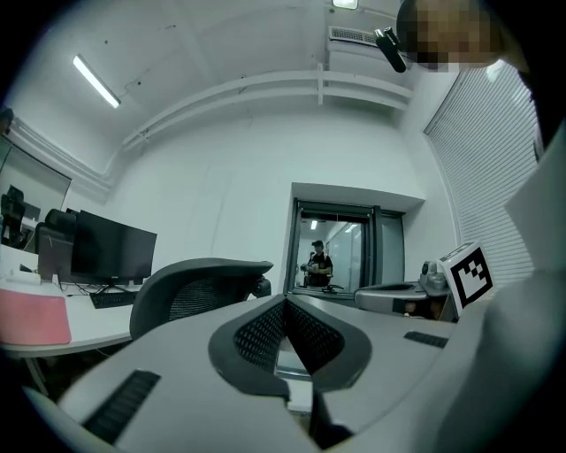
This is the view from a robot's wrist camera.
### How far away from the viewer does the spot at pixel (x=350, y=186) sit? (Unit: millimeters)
935 millimeters

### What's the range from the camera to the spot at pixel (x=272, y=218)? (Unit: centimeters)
95.1 centimeters

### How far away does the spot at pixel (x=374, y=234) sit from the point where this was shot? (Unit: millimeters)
1069 millimeters

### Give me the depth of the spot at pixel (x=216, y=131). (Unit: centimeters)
142.6 centimeters

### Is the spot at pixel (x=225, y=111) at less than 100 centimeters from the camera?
no

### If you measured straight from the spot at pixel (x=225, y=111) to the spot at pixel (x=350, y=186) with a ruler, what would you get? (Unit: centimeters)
212.4 centimeters

